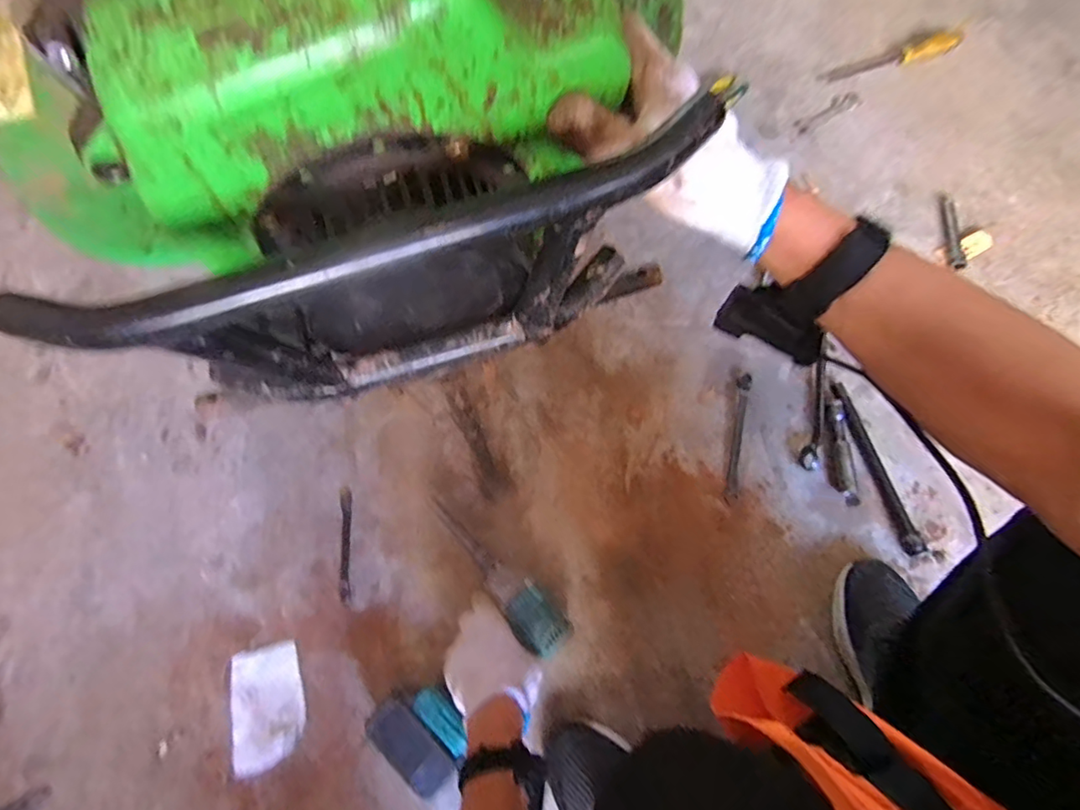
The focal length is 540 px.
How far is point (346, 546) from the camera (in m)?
0.73
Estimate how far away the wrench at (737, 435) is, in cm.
79.2
